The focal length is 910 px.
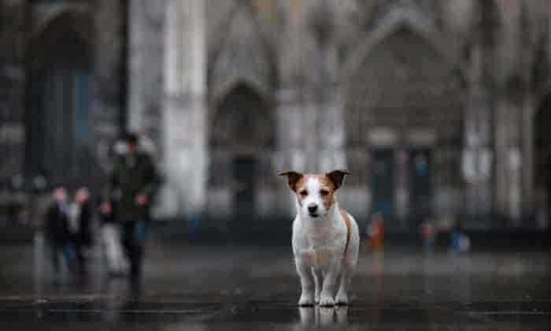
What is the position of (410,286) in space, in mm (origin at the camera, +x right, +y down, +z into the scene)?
(1348, 1206, 9070)

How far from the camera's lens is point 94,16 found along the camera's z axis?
32375 mm

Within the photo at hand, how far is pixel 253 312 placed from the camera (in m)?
5.69

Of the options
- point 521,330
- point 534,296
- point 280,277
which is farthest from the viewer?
point 280,277

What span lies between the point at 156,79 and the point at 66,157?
5.37 metres

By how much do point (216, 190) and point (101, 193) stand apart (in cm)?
579

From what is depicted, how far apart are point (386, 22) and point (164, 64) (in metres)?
7.62

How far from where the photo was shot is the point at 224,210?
1211 inches

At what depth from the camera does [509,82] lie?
2870 cm

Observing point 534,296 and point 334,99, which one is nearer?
point 534,296

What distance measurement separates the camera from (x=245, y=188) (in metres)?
31.5

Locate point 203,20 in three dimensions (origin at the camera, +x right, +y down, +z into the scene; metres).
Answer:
(-2.35, -4.73, 29.59)

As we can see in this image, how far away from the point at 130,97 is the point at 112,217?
761 inches

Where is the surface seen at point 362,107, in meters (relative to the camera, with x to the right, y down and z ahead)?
(3.04, -2.02, 31.75)

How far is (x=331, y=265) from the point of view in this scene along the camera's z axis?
18.4ft

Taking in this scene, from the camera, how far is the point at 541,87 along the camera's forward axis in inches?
1169

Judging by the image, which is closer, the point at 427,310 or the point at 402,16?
the point at 427,310

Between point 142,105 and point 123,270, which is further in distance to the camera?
point 142,105

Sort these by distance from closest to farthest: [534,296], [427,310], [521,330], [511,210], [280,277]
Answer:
[521,330], [427,310], [534,296], [280,277], [511,210]

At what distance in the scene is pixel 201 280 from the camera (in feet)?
33.7

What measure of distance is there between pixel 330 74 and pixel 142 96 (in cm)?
626

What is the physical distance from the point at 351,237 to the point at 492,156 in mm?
24210

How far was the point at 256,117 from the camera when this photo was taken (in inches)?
1250
